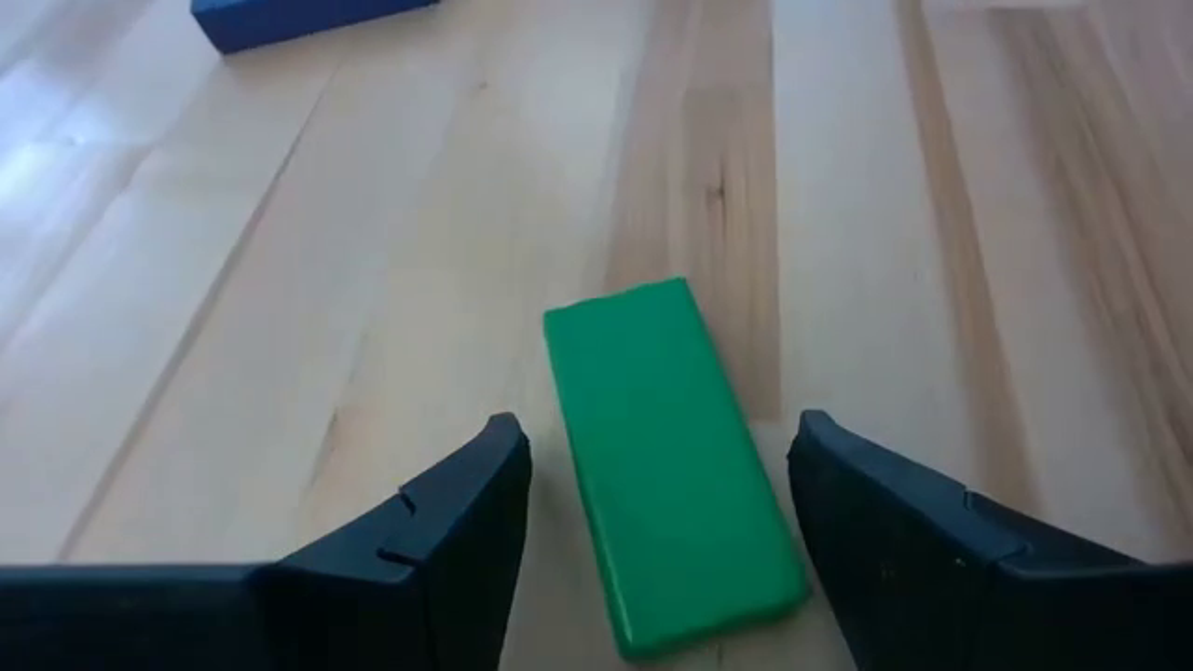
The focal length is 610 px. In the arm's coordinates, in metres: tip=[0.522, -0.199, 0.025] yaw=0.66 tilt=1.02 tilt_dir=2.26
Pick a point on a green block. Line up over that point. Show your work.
Green block: pixel (670, 457)
Where the gripper would land: (658, 447)
Error right in the picture ≈ 0.001 m
Error up in the picture ≈ -0.007 m
Picture right, in the arm's axes = (cos(yaw), sin(yaw)) = (cos(0.66), sin(0.66)) = (0.790, 0.613)
Picture up, in the arm's axes = (-sin(yaw), cos(yaw)) = (-0.613, 0.790)
Move = error right · picture right + error up · picture up = 0.001 · (0.790, 0.613) + (-0.007) · (-0.613, 0.790) = (0.005, -0.005) m
New position = tip + move = (0.522, -0.199) + (0.005, -0.005) = (0.527, -0.204) m
Distance to move = √(0.005² + (-0.005)²) = 0.007 m
Lined up to begin with (within 0.02 m)? 0.007 < 0.02, so yes
